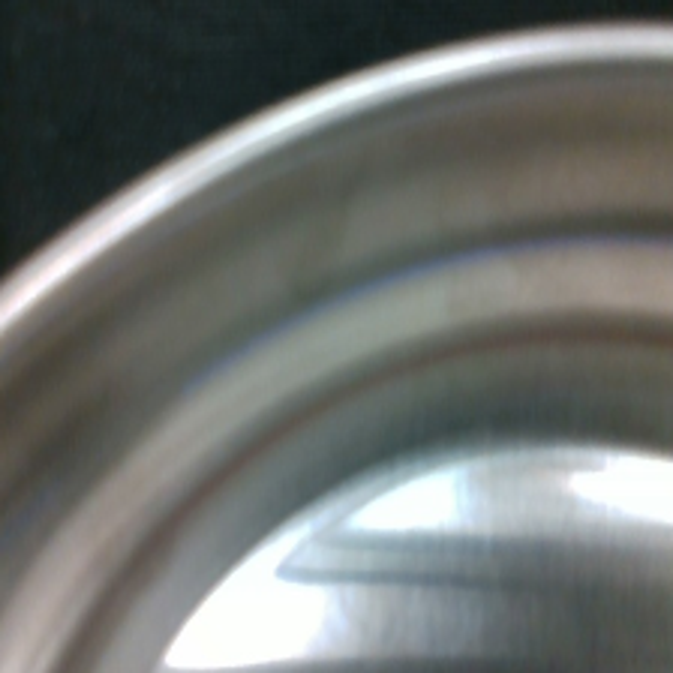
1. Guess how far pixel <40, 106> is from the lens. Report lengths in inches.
I'd say 2.7 inches.
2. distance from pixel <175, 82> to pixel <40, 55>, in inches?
It's about 0.5 inches.
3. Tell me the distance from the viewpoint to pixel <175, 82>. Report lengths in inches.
The depth is 2.7 inches.
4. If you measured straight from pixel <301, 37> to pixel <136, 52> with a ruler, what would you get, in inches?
That's roughly 0.6 inches.
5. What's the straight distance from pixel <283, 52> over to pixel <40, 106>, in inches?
0.9 inches
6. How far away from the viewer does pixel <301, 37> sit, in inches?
I'd estimate 2.7 inches.
